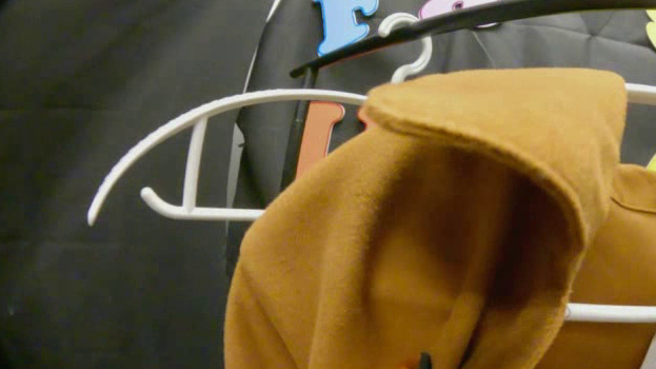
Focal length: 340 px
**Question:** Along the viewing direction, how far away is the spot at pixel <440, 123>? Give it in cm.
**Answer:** 6.2 centimeters.

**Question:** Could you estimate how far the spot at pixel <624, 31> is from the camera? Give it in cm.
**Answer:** 44.4 centimeters.

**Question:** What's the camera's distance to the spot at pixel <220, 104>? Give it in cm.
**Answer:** 17.6 centimeters.

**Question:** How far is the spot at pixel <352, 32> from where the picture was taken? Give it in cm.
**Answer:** 80.2 centimeters.

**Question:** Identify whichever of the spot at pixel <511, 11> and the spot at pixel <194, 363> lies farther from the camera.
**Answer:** The spot at pixel <194, 363>.

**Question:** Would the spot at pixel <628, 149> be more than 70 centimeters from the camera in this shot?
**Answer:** No.

